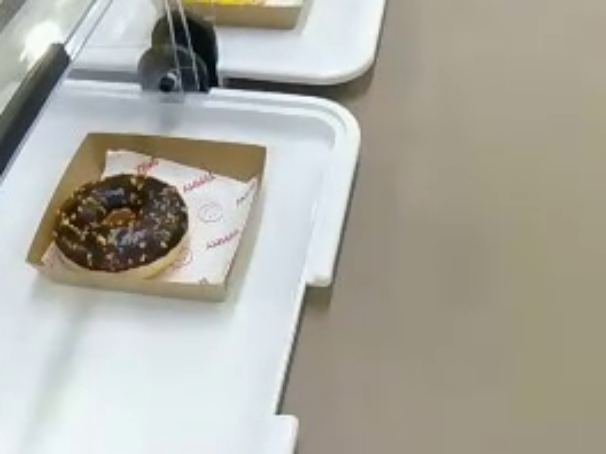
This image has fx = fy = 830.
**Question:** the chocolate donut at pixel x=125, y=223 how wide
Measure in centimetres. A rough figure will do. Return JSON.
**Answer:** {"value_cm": 9}

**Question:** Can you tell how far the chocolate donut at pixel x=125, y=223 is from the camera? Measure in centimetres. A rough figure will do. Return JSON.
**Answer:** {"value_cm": 54}

